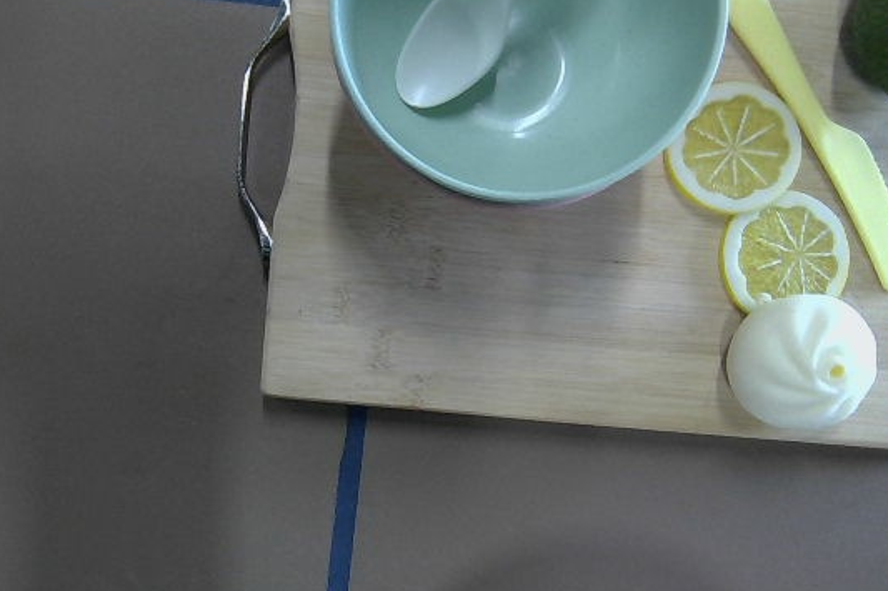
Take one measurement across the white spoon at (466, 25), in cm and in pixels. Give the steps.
True size ~ 3.2 cm
Edge pixels: (429, 6), (503, 44)
Size in pixels = sqrt((503 - 429)**2 + (44 - 6)**2) = 83 px
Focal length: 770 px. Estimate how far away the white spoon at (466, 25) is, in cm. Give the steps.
Distance = focal length * true size / size in pixels = 770 * 3.2 / 83 = 29.7 cm
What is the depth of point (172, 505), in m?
0.345
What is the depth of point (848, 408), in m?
0.318
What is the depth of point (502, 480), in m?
0.350
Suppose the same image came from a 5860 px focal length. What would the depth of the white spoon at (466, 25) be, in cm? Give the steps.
Distance = focal length * true size / size in pixels = 5860 * 3.2 / 83 = 225.9 cm
